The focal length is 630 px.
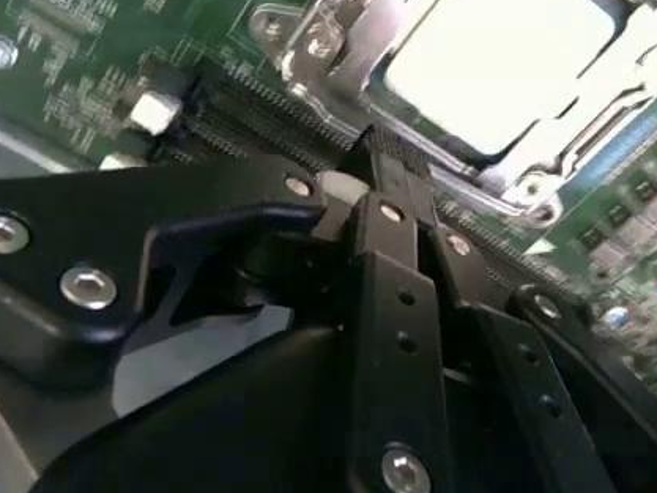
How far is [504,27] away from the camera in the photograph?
14.2 cm

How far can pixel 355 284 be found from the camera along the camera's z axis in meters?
0.096

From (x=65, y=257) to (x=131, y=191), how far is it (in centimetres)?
1.9

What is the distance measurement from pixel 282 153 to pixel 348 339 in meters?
0.097

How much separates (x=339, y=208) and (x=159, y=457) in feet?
0.230

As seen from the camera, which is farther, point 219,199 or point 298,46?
point 298,46

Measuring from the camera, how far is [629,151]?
6.62 inches

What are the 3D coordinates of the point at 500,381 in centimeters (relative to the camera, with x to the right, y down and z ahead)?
(2.4, 1.9, 8.8)

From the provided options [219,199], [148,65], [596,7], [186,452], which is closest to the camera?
[186,452]

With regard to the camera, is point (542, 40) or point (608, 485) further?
point (542, 40)

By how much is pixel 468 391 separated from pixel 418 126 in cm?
8.7

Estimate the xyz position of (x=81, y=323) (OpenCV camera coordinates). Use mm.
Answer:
(-27, 8, 69)

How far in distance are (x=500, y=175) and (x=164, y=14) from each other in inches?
3.80

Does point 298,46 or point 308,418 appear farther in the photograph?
point 298,46

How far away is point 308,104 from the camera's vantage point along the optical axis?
16.1 cm

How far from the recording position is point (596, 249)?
188 mm

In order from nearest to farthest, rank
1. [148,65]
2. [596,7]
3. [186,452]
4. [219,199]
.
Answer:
1. [186,452]
2. [219,199]
3. [596,7]
4. [148,65]

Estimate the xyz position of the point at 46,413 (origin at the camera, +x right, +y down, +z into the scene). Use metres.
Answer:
(-0.031, 0.018, 0.069)

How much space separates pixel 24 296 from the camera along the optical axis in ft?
0.222

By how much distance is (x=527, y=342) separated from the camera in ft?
0.322

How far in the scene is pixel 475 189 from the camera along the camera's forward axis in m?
0.175

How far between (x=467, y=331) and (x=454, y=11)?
3.07 inches

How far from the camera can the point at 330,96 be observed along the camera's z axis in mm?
159
